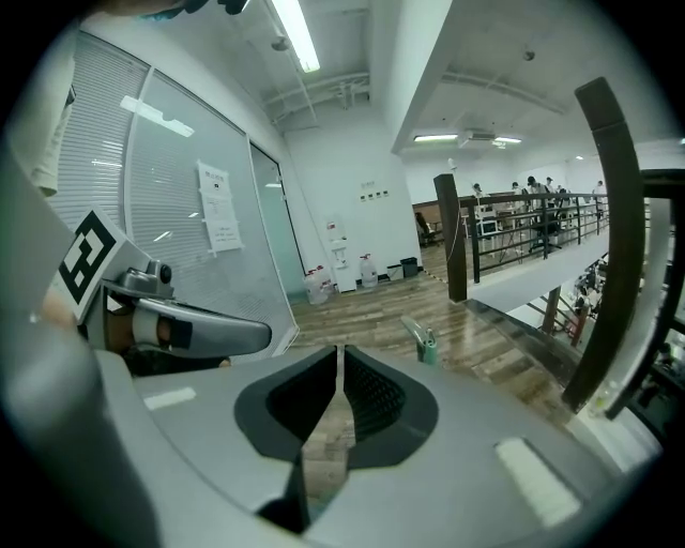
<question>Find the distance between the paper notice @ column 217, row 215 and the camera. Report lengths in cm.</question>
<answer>roughly 97.7 centimetres</answer>
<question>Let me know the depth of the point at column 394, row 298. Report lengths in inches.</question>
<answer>roughly 81.2 inches</answer>
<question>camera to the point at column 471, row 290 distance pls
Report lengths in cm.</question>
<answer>roughly 144.8 centimetres</answer>
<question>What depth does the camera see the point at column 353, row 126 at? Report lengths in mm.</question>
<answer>roughly 2370 millimetres</answer>
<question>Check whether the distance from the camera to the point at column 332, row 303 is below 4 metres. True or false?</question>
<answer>true</answer>
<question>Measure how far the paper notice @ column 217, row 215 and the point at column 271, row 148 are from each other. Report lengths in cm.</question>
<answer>roughly 176.5 centimetres</answer>
